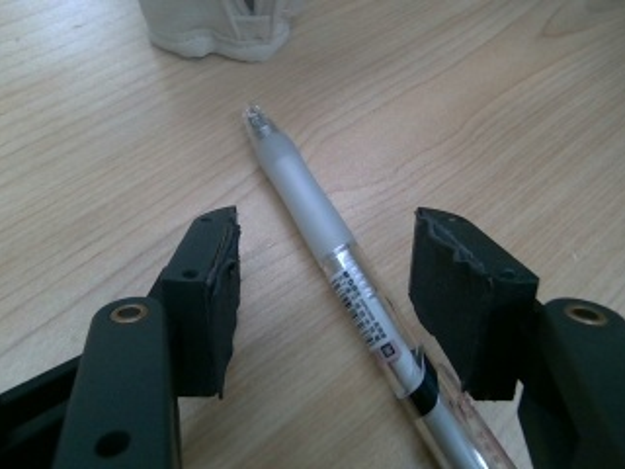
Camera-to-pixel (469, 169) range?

139 millimeters.

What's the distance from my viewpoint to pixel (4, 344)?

Its depth is about 96 millimeters.

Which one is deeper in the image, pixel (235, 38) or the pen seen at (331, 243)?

Pixel (235, 38) is further away.

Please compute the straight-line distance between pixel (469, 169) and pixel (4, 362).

I get 140 millimeters.

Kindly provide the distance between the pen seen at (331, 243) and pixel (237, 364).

My estimate is 38 millimeters.

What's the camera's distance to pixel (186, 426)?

Its depth is about 95 millimeters.

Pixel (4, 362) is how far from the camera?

Somewhere near 95 millimeters.

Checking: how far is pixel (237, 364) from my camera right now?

Somewhere near 103 millimeters.

